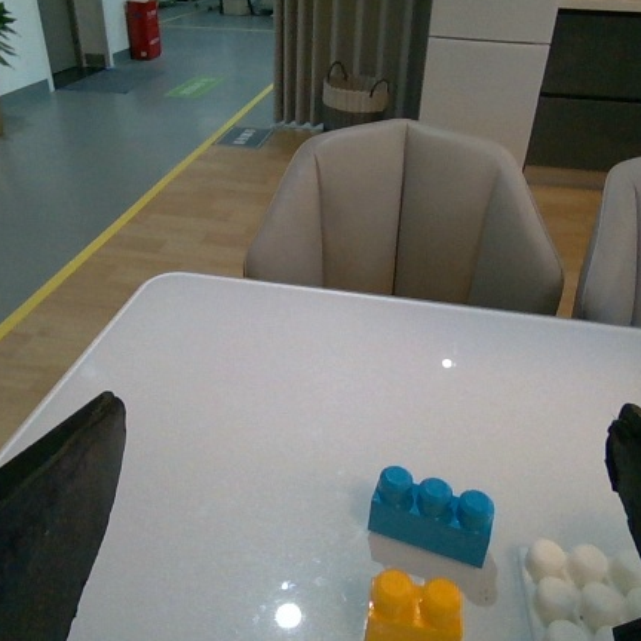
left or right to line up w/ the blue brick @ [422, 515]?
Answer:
Right, I think.
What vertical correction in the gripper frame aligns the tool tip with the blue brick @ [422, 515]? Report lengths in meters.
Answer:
It's 0.304 meters down in the gripper's frame.
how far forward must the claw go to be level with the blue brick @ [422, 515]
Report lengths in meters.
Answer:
The blue brick @ [422, 515] is 0.229 meters ahead.
